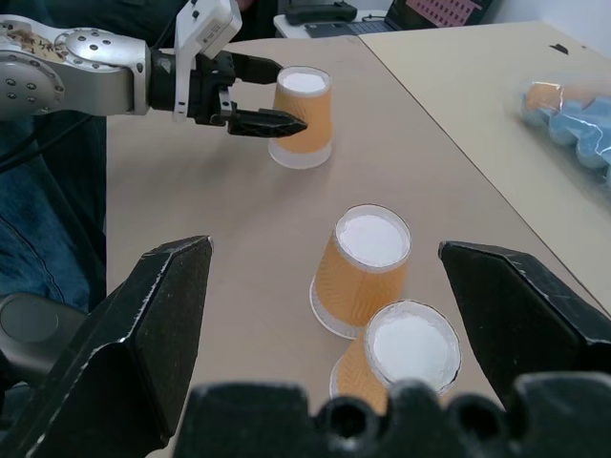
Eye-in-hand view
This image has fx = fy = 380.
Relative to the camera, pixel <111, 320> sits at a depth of 6.0 cm.
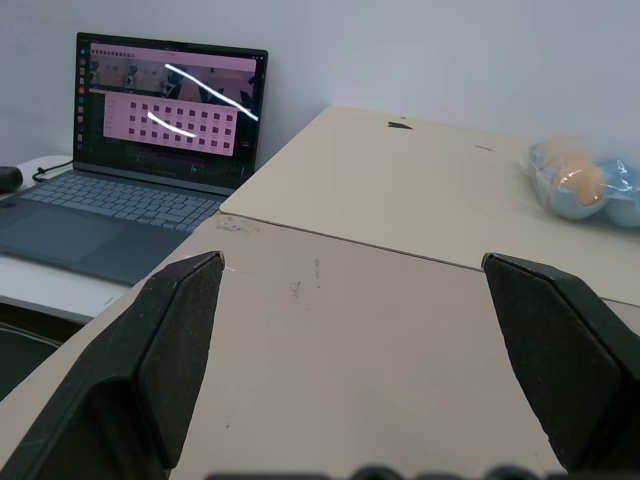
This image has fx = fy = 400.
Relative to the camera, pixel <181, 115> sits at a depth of 63.9 cm.
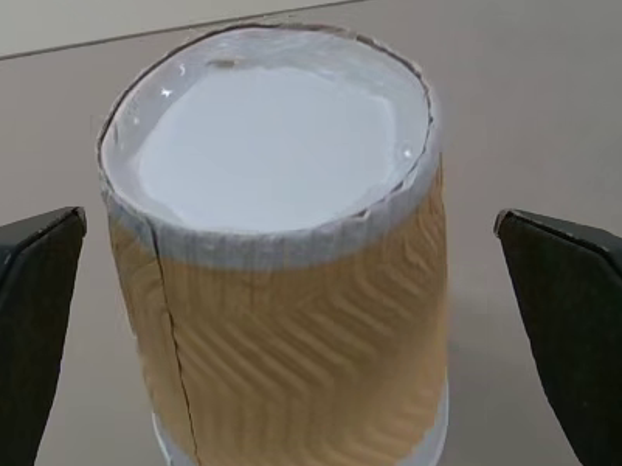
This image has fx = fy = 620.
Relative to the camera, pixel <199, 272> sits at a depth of 8.5 cm.
